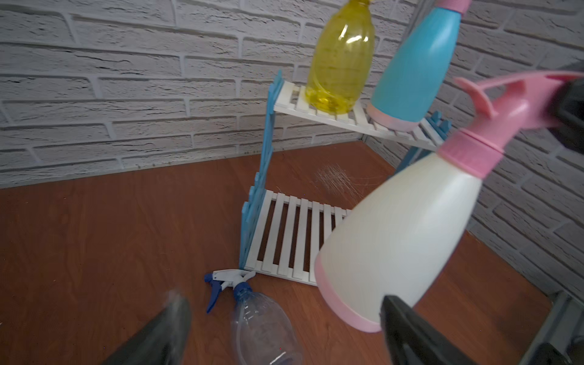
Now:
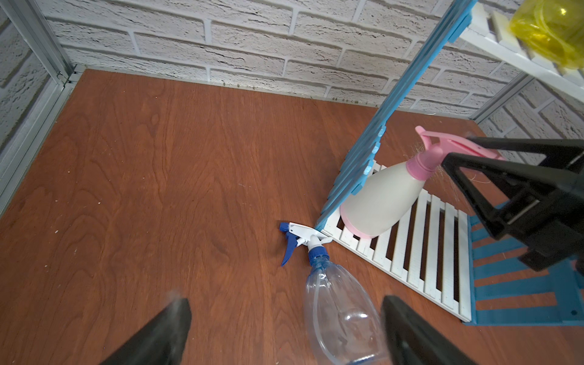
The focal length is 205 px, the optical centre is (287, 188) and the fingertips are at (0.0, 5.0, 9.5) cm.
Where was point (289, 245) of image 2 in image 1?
[213, 292]
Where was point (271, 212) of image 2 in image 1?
[195, 268]
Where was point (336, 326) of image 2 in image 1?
[265, 351]
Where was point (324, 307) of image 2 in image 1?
[251, 337]
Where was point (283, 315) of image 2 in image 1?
[218, 360]
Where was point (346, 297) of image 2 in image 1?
[270, 322]
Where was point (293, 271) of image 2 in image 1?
[224, 314]
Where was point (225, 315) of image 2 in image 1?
out of view
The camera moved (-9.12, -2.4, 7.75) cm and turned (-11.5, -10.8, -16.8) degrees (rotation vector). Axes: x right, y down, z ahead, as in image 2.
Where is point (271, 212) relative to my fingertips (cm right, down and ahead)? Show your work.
Same point in image 1: (195, 268)
Lens distortion: small
Without the rotation = (195, 268) rotated by (11.5, 10.8, 16.8) degrees = (230, 199)
Disparity in x = 230 - 271 = -41 px
Pixels from centre = 230 - 287 = -57 px
Depth = (focal length * move right - pixels from centre * move ahead) / disparity = (205 * (-9.12) - (-57) * 7.75) / (-41) = (-1869.6 - (-441.75)) / (-41) = -1427.85 / (-41) = 34.8 cm
Right of the camera ≈ -2.8 cm
Down from the camera ≈ 3.9 cm
From the fingertips = (right, down, depth) - fingertips = (-2.8, 3.9, 34.8) - (0.0, 5.0, 9.5) = (-2.8, -1.1, 25.3) cm
If I closed now, would that point be between the fingertips? no
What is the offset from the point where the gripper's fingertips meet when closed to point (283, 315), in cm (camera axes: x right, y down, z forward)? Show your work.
Same point in image 1: (218, 360)
Lens distortion: small
Without the rotation = (218, 360) rotated by (11.5, 10.8, 16.8) degrees = (231, 276)
Disparity in x = 231 - 283 = -52 px
Pixels from centre = 231 - 287 = -56 px
Depth = (focal length * move right - pixels from centre * move ahead) / disparity = (205 * (-9.12) - (-56) * 7.75) / (-52) = (-1869.6 - (-434)) / (-52) = -1435.6 / (-52) = 27.6 cm
Right of the camera ≈ -0.5 cm
Down from the camera ≈ 16.0 cm
From the fingertips = (right, down, depth) - fingertips = (-0.5, 16.0, 27.6) - (0.0, 5.0, 9.5) = (-0.5, 11.0, 18.1) cm
If I closed now, would that point be between the fingertips? no
